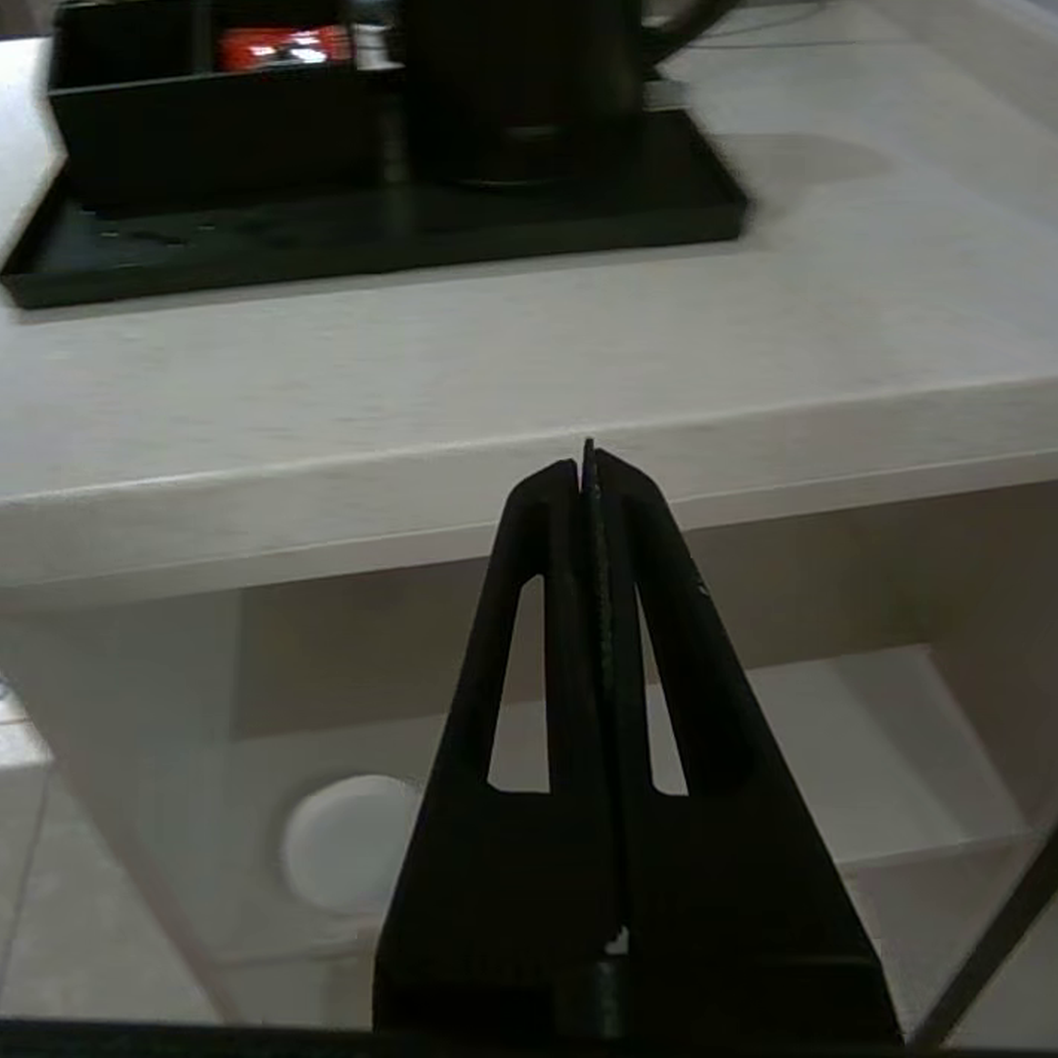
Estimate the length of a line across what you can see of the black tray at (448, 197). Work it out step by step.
True size ≈ 35.0 cm
Opposite edges: (16, 241), (728, 170)
Size in the image = √((728 − 16)² + (241 − 170)²) = 716 px
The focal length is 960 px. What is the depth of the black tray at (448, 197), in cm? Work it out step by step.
Distance from the camera = focal length × true size ÷ size in the image = 960 × 35.0 ÷ 716 = 46.9 cm
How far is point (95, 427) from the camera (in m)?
0.366
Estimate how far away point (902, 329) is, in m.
0.388
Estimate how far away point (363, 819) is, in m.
0.646
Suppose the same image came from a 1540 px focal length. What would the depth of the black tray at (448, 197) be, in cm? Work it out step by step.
Distance from the camera = focal length × true size ÷ size in the image = 1540 × 35.0 ÷ 716 = 75.3 cm
